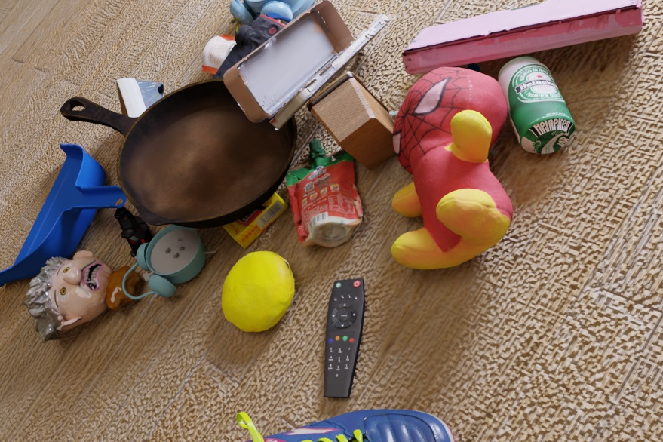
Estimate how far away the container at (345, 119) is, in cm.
77.2
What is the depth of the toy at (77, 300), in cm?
90.9
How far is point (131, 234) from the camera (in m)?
0.92
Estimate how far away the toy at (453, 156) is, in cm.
68.5
